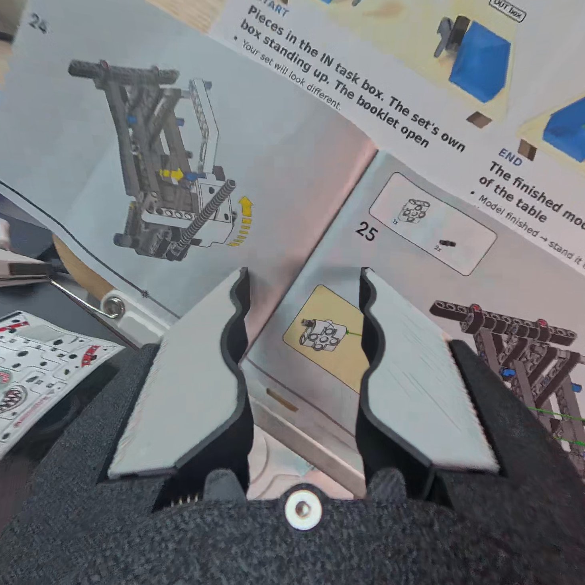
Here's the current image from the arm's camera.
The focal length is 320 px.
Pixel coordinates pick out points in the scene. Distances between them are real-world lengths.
line length the spot at pixel (150, 87) to the spot at pixel (301, 48) = 74 mm
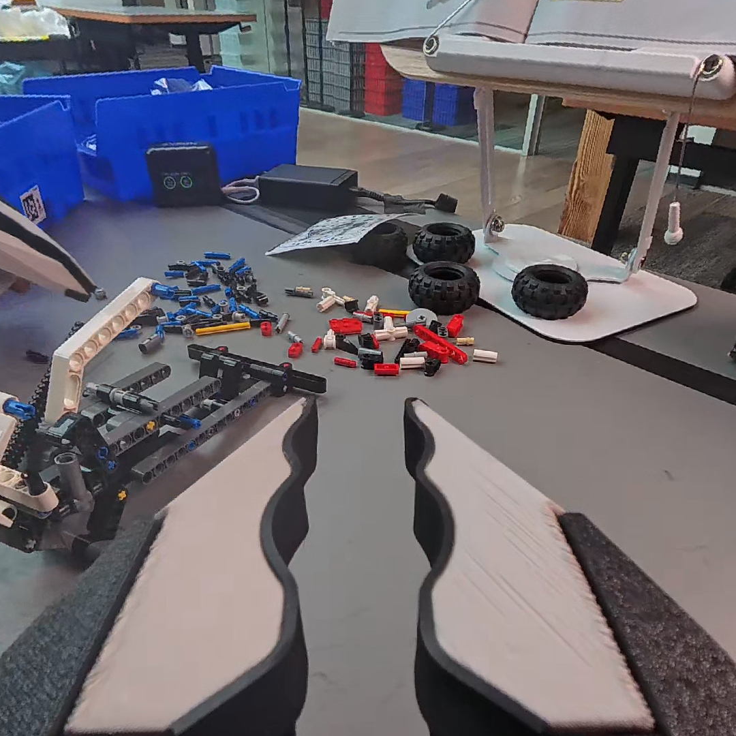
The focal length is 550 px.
line length the spot at pixel (633, 623) to the spot at pixel (190, 133) = 752 mm
